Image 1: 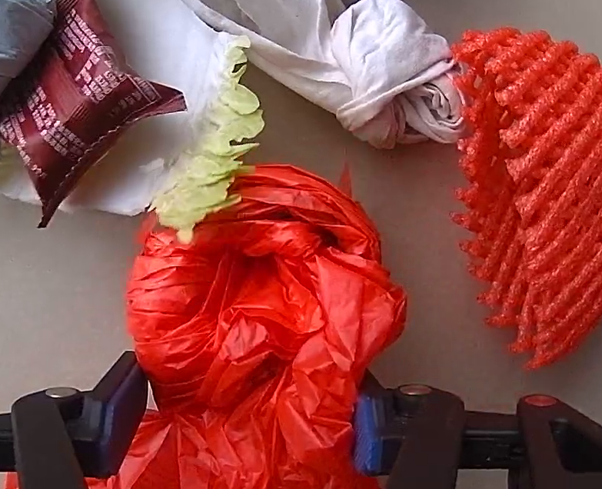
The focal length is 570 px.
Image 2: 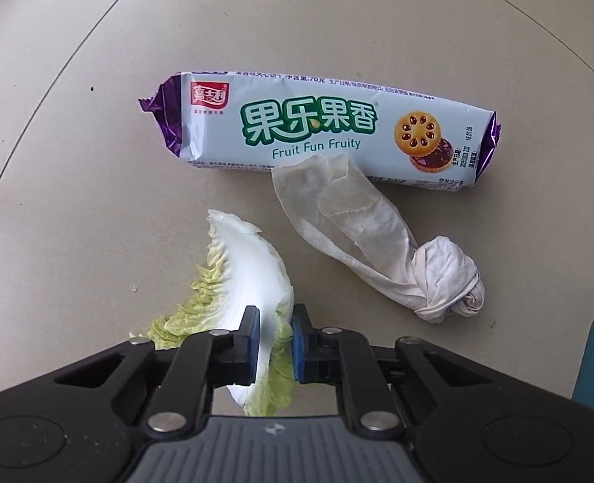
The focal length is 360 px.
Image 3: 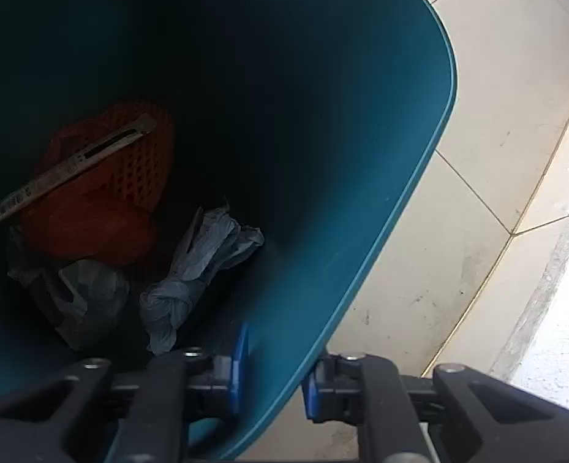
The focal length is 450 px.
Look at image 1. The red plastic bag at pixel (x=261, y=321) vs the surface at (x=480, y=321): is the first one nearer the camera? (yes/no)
yes
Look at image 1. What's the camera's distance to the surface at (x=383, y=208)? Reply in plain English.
Around 20.2 centimeters.
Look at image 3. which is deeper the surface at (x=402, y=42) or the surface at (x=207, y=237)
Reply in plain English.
It would be the surface at (x=207, y=237).
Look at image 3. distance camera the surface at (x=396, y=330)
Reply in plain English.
I'd say 43.4 centimeters.
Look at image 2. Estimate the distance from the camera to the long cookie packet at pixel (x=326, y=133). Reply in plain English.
Roughly 17.0 centimeters from the viewpoint.
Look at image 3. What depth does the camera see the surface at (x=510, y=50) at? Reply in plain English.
Close to 61.3 centimeters.
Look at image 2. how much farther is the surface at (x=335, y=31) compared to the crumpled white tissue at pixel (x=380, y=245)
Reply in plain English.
I'd say 4.2 centimeters.
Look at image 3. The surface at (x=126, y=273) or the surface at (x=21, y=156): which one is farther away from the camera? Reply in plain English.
The surface at (x=126, y=273) is further.
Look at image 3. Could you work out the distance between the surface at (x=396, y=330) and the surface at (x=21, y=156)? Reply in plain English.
Somewhere around 36.8 centimeters.
